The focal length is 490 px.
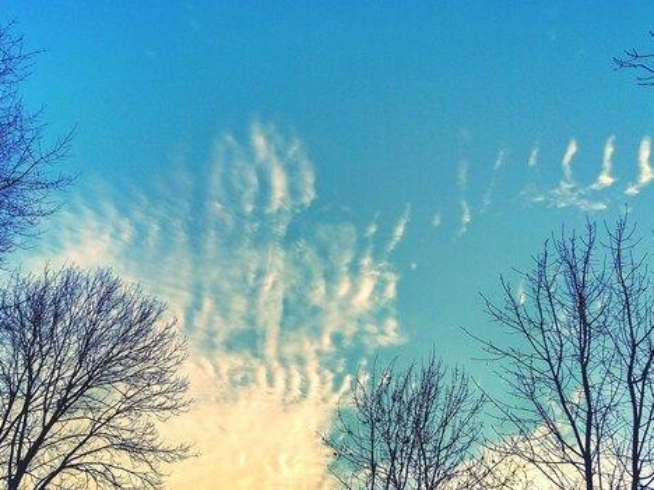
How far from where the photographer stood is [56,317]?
14525 mm

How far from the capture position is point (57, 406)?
14166 millimetres

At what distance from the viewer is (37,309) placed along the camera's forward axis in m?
14.2

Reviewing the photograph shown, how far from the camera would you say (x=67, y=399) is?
14.4 meters

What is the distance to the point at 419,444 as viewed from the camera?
949cm

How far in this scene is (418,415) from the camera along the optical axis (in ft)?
32.1

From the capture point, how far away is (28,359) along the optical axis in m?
14.1

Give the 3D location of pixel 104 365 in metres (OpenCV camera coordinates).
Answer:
(-6.73, 3.65, 15.00)

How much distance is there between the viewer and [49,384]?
1418 cm

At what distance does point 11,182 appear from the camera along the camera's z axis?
661 centimetres

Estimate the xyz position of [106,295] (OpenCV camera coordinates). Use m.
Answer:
(-6.70, 1.54, 15.12)
